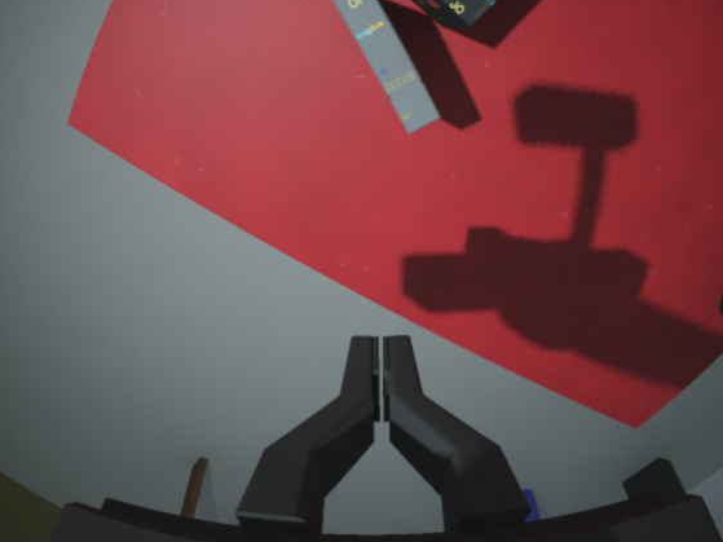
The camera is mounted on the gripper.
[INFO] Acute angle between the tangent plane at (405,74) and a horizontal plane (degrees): 0
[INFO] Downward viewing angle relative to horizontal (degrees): 56
